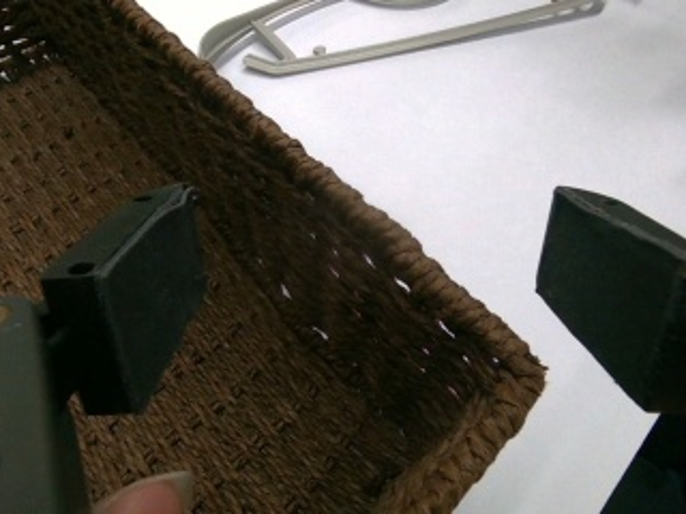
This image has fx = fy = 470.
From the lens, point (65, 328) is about 0.073 m away.
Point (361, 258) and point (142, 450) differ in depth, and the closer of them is point (361, 258).
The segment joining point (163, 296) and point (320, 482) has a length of 0.143 m.
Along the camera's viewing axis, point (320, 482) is 0.200 m out.
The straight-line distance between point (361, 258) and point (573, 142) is 0.261 m.
